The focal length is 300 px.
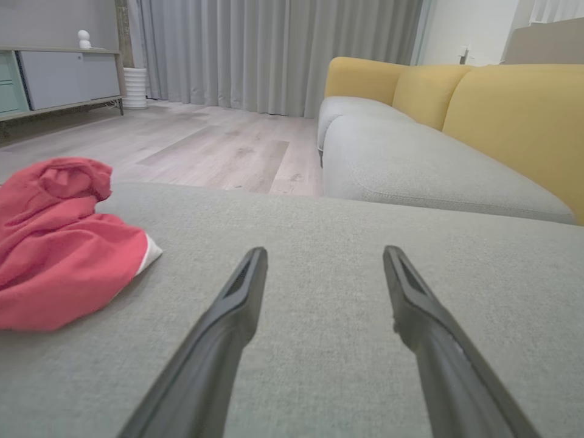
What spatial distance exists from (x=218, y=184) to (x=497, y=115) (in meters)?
1.224

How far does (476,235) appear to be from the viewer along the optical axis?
0.352 m

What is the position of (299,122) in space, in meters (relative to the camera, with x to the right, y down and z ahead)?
(0.087, -1.031, 3.236)

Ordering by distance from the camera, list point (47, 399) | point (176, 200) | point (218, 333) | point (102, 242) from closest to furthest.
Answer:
point (218, 333), point (47, 399), point (102, 242), point (176, 200)

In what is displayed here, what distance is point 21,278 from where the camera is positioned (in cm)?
22.3

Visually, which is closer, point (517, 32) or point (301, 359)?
point (301, 359)

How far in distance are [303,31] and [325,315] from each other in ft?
11.993

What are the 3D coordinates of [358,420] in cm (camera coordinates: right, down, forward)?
(3.8, 11.6, 16.0)

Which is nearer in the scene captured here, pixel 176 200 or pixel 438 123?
pixel 176 200

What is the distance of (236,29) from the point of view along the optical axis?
10.744 ft

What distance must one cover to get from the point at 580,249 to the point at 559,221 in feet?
1.188

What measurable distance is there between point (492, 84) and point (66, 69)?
2.451 m

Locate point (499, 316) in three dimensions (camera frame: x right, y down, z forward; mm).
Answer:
(172, 81, 226)

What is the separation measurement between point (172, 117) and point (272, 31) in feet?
4.721

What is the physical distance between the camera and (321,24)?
3185 millimetres

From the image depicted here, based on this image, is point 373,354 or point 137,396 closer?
point 137,396

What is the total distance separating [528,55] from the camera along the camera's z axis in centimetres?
134.0

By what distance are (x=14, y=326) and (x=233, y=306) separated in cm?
19.5

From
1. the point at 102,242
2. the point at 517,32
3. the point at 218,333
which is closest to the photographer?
the point at 218,333

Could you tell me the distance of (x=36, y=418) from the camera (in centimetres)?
16.0

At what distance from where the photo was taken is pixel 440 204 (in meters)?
0.606

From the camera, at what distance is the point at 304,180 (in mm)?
1606

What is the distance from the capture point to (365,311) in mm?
229
